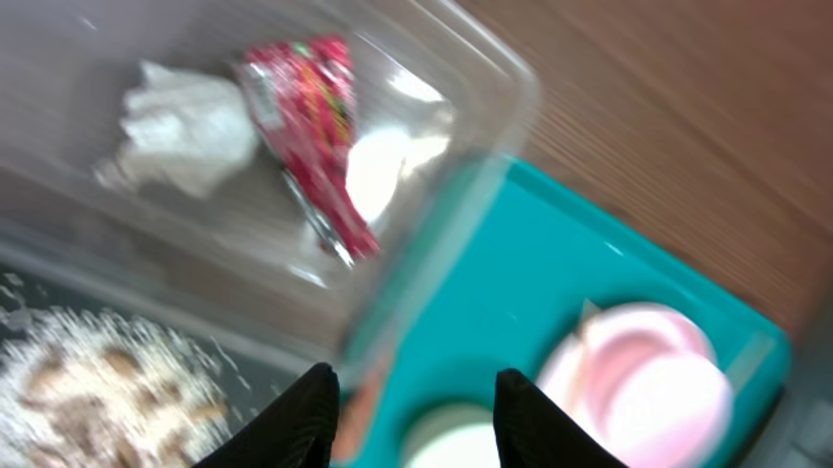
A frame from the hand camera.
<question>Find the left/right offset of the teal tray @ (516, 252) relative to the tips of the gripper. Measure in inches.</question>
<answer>That's 3.0 in right.</answer>
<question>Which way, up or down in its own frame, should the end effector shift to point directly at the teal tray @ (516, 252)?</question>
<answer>You'd move down.</answer>
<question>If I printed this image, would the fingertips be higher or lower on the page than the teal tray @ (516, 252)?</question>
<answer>In the image, the fingertips appear lower than the teal tray @ (516, 252).</answer>
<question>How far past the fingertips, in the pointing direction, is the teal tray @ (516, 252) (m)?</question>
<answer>Estimated 0.224 m.</answer>
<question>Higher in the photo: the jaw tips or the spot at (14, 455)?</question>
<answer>The jaw tips are higher in the photo.</answer>
